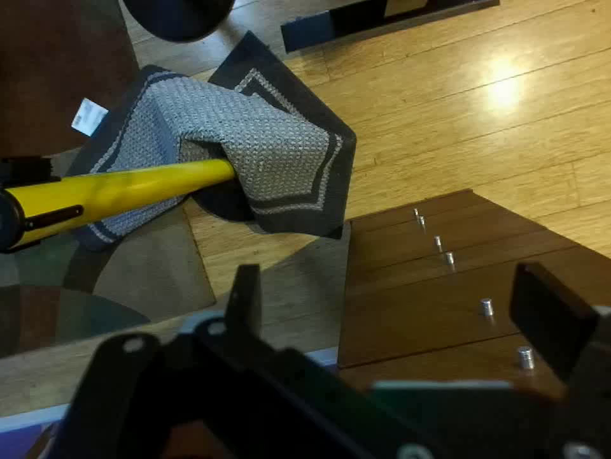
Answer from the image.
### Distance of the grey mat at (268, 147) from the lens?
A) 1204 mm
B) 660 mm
A

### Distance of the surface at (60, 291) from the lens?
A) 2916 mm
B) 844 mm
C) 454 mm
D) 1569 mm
D

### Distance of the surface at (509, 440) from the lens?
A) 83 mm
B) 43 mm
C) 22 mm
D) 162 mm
A

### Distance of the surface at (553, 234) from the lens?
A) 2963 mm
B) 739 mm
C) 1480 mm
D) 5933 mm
B

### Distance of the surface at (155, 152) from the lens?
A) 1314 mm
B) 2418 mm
A

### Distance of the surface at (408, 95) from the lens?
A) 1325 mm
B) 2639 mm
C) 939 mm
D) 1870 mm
A

